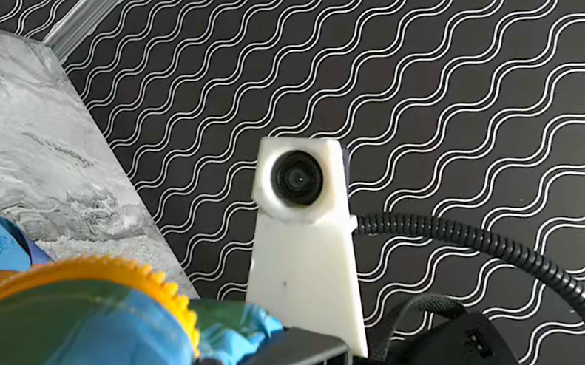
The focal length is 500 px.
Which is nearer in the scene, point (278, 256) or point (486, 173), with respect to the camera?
point (278, 256)

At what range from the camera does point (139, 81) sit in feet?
2.581

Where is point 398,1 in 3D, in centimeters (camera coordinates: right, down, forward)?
(13.9, -23.2, 68.3)

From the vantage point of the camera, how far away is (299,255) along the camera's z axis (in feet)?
0.705

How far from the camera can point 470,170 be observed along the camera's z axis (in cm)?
67.3

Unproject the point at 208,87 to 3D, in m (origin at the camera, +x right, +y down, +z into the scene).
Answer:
(-0.132, -0.141, 0.754)

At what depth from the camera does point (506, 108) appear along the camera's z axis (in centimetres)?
66.0

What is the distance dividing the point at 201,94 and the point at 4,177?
0.336m

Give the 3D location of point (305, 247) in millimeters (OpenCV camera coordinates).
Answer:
(3, 23, 214)

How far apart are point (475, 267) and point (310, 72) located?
0.308 meters

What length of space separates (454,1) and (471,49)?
63 mm

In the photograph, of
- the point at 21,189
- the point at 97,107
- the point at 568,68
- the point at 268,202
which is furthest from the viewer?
the point at 97,107

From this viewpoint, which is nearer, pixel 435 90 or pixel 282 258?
pixel 282 258

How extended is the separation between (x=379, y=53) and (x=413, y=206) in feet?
0.634

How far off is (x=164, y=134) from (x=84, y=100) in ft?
0.576

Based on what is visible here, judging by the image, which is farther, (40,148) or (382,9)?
(382,9)

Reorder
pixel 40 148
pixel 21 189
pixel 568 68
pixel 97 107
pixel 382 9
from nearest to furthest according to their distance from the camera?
pixel 21 189, pixel 40 148, pixel 568 68, pixel 382 9, pixel 97 107

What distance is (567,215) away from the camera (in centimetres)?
65.3

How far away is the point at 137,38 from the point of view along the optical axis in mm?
785

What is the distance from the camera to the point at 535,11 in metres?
0.647

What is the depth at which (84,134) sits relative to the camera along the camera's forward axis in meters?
0.703

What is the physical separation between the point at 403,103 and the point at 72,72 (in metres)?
0.561

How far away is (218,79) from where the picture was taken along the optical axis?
75.1cm
